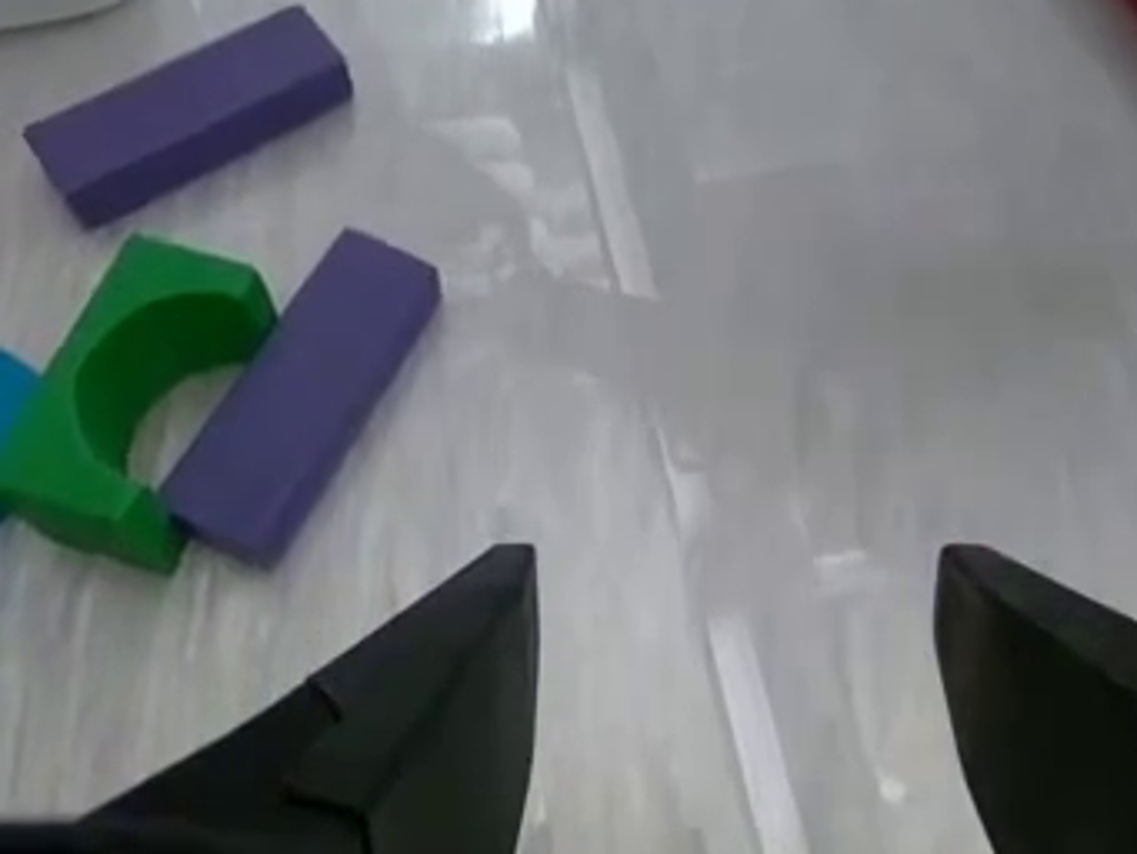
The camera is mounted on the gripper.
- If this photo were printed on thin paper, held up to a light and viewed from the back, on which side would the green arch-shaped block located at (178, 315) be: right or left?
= right
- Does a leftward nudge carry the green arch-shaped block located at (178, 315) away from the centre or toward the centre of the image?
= away from the centre
